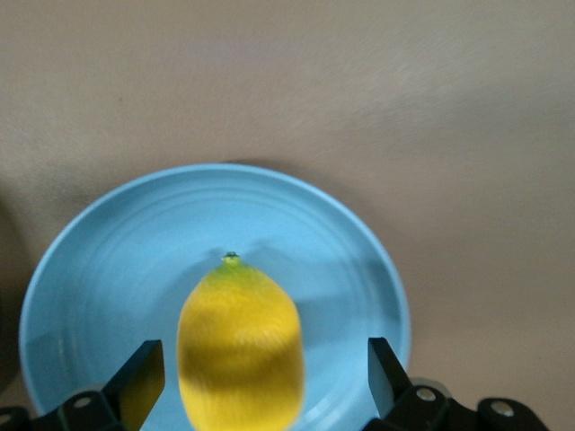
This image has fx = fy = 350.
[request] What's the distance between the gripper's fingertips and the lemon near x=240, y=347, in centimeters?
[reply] The lemon near x=240, y=347 is 2.0 cm away.
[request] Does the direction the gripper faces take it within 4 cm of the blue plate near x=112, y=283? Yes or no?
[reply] no
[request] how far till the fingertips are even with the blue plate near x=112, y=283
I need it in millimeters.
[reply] Roughly 27 mm ahead of the tips.
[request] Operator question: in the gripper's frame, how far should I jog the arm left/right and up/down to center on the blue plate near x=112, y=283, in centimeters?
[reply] The gripper should go 8.5 cm left and 2.1 cm up.
